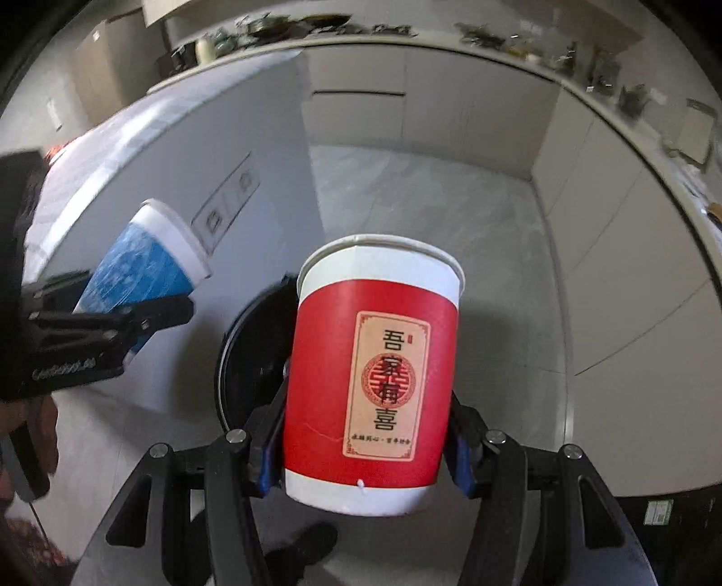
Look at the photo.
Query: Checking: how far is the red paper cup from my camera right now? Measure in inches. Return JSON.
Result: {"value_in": 3.1}
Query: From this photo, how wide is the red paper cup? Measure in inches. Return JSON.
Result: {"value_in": 2.1}
